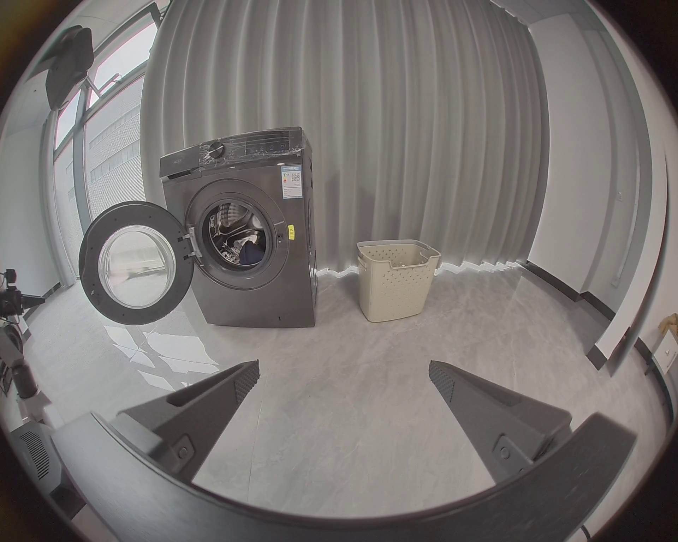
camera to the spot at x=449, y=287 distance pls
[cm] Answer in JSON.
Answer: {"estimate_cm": 119.0}
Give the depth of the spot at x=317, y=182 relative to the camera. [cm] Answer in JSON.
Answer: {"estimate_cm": 106.8}
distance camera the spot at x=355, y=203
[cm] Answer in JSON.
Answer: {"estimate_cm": 117.8}
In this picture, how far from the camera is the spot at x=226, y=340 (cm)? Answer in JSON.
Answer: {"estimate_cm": 76.2}
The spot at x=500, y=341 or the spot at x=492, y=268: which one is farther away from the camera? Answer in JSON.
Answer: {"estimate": "spot at x=492, y=268"}
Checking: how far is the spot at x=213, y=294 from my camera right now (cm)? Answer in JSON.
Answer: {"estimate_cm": 74.1}
